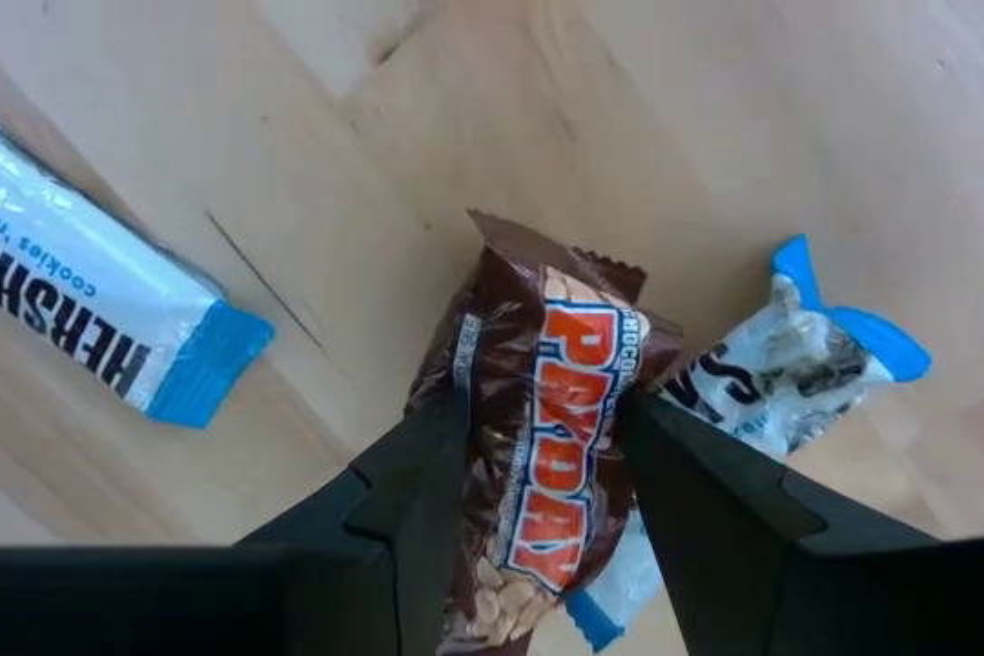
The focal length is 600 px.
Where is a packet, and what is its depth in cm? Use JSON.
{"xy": [146, 325], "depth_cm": 11.3}
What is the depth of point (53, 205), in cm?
11.0
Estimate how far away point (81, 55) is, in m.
0.109
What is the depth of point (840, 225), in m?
0.110
